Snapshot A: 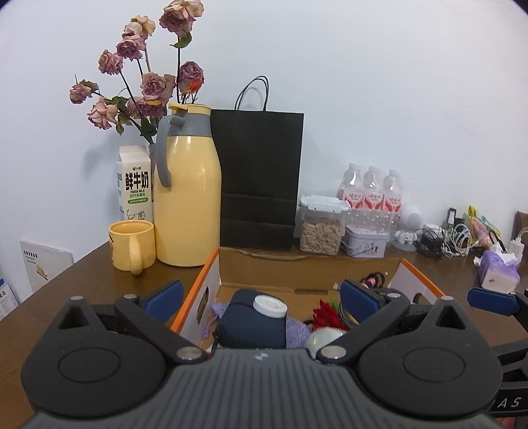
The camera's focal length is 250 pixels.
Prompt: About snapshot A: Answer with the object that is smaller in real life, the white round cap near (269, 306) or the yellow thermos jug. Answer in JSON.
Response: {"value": "white round cap"}

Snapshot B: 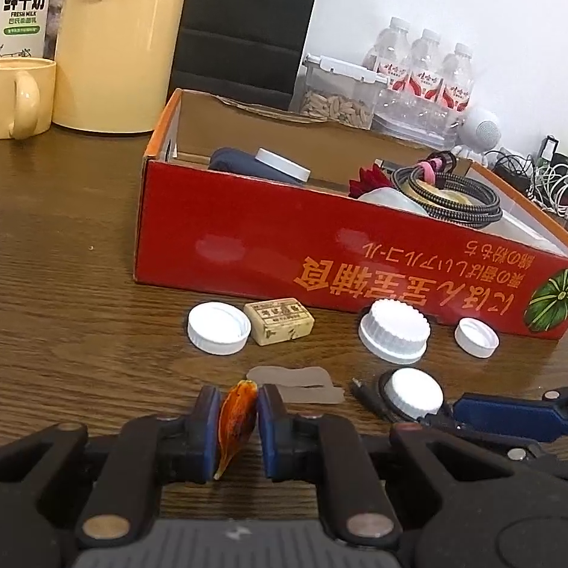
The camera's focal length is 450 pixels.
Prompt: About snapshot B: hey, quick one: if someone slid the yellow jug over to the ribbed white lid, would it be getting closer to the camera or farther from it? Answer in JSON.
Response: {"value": "closer"}

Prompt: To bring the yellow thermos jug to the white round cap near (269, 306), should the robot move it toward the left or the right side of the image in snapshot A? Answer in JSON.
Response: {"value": "right"}

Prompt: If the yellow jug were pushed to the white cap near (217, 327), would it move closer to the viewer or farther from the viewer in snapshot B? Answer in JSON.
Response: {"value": "closer"}

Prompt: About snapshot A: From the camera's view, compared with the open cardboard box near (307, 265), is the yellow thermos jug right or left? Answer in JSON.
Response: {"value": "left"}

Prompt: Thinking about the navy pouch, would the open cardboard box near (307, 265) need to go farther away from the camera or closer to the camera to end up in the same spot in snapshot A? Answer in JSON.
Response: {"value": "closer"}

